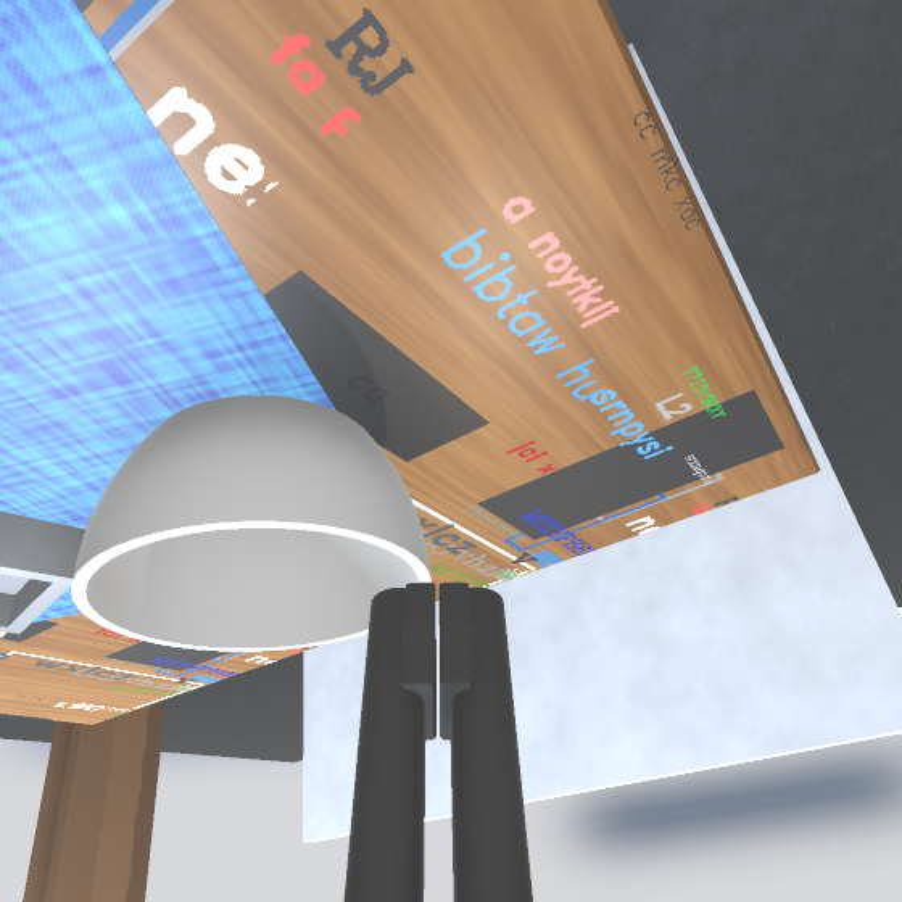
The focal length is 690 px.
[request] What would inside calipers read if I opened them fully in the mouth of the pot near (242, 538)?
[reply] 5 inches
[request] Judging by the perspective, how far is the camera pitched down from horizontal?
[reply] 32 degrees
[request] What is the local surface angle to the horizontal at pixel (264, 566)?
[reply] 71 degrees
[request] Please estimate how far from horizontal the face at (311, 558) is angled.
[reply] 70 degrees
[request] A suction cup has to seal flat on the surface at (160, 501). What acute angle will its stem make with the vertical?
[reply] 85 degrees
